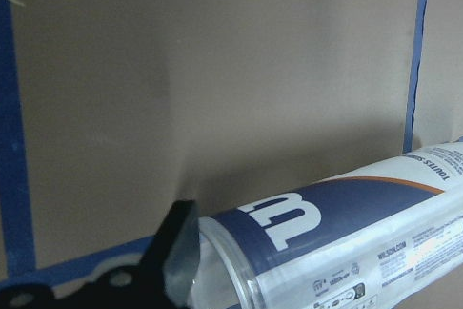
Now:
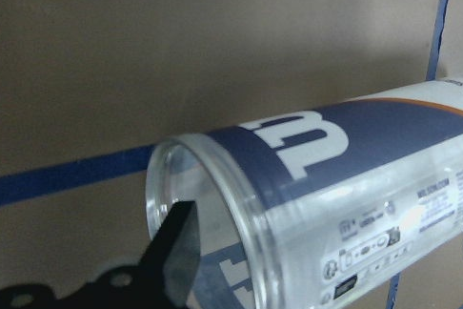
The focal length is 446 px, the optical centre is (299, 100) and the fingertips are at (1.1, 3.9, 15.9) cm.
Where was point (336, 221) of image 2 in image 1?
[310, 281]
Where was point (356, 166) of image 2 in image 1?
[327, 236]
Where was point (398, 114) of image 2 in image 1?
[363, 191]
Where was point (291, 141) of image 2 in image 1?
[277, 220]
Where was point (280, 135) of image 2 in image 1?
[268, 216]
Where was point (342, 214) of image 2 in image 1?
[315, 275]
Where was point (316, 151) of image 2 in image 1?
[296, 226]
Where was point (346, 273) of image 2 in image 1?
out of view
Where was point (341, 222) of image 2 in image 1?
[314, 282]
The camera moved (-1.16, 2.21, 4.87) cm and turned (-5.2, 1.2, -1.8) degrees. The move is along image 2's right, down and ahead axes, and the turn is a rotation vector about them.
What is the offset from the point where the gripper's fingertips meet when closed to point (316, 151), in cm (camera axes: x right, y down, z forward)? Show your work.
In image 1: (296, 226)
Lens distortion: small
With the camera's turn undone = (296, 226) rotated by (5.2, -1.2, 1.8) degrees = (284, 183)
Parallax in x = 284 − 316 = -32 px
Pixels from centre = 284 − 299 = -15 px
Depth = (focal length × move right − pixels from centre × move ahead) ÷ parallax = (446 × (-1.16) − (-15) × 4.87) ÷ (-32) = (-517.36 − (-73.05)) ÷ (-32) = -444.31 ÷ (-32) = 13.9 cm
Right of the camera = (x − centre x) × depth ÷ focal length = (316 − 299) × 13.9 ÷ 446 = 0.5 cm
Down from the camera = (y − centre y) × depth ÷ focal length = (151 − 100) × 13.9 ÷ 446 = 1.6 cm
From the fingertips = (right, down, depth) − fingertips = (0.5, 1.6, 13.9) − (1.1, 3.9, 15.9) = (-0.6, -2.3, -2.0) cm
Would closing now pinch that exact spot? no
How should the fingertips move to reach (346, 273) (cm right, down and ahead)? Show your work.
In image 1: out of view, so can't triangulate
Depth ≈ 14.2 cm
Right of the camera = (x − centre x) × depth ÷ focal length = (346 − 299) × 14.2 ÷ 446 = 1.5 cm
Down from the camera = (y − centre y) × depth ÷ focal length = (273 − 100) × 14.2 ÷ 446 = 5.5 cm
From the fingertips = (right, down, depth) − fingertips = (1.5, 5.5, 14.2) − (1.1, 3.9, 15.9) = (0.4, 1.6, -1.7) cm
Would closing now pinch that exact spot? maybe
